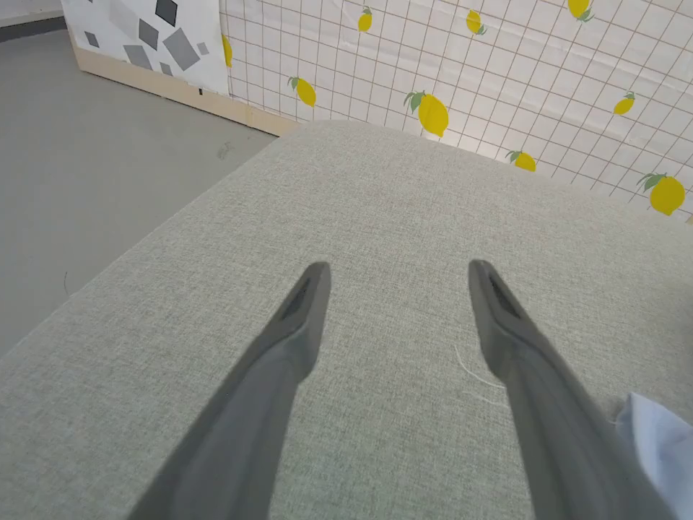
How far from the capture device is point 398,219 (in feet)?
0.842

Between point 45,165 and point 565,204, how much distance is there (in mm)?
986

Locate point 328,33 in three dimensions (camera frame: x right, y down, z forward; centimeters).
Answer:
(-3.9, -49.6, 77.0)

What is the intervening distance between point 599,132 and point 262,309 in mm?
808

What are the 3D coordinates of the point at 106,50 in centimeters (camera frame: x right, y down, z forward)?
(-66.5, -58.1, 101.7)

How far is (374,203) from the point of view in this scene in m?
0.268

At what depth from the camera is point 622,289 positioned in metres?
0.229

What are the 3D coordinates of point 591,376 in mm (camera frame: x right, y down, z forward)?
(130, 62, 177)

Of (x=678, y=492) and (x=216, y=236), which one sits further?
(x=216, y=236)

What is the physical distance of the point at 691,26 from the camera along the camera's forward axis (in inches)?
20.59

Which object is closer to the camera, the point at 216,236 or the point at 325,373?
the point at 325,373

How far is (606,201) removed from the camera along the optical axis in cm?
31.2

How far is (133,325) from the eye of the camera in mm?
186

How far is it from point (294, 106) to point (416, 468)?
3.015 ft

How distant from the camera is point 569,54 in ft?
2.044

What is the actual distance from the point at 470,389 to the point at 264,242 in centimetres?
14.8

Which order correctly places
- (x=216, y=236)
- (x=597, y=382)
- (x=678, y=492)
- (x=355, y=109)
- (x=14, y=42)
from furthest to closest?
(x=14, y=42) > (x=355, y=109) > (x=216, y=236) > (x=597, y=382) > (x=678, y=492)

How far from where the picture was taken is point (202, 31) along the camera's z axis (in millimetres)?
874

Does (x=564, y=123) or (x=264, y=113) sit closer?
(x=564, y=123)

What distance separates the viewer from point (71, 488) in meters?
0.135

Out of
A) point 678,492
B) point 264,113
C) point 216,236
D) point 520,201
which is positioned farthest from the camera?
point 264,113

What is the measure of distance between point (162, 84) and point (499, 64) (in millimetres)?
887

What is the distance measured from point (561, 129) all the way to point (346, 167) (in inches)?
25.34
